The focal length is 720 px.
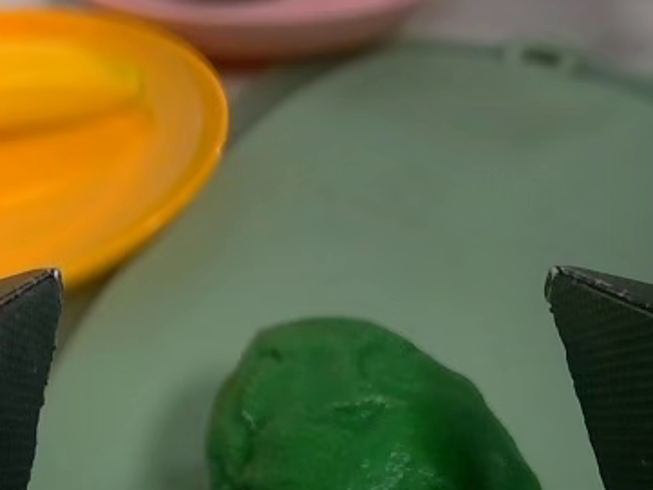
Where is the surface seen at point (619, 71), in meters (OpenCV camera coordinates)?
(0.125, -0.075, 0.320)

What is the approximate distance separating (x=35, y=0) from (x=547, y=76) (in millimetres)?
249

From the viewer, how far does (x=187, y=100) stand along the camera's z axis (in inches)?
9.83

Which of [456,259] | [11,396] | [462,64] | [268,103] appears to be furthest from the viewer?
[462,64]

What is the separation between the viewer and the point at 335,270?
0.206 metres

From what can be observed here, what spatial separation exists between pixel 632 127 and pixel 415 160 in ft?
0.293

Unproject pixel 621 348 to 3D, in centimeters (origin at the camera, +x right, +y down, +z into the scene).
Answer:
(3.5, 1.2, 8.8)

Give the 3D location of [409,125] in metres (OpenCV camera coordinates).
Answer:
(0.031, -0.045, 0.272)

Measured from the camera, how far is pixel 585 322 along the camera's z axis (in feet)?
0.319

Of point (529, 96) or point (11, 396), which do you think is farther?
point (529, 96)

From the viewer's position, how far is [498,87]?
0.300m

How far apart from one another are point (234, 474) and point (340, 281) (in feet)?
0.310

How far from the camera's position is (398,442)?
0.106 m

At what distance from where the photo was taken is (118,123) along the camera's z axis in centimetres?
25.4

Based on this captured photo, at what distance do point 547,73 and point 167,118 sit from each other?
165mm

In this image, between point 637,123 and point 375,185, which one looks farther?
point 637,123

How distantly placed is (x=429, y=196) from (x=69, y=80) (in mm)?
144

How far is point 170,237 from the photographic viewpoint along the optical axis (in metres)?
0.209

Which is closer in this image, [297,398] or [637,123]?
[297,398]

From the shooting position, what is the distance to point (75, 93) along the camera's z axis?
26.3cm

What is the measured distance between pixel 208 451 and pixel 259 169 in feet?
0.445

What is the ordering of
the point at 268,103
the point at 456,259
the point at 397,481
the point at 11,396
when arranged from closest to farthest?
the point at 11,396 < the point at 397,481 < the point at 456,259 < the point at 268,103

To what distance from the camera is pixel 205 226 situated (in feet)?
0.705
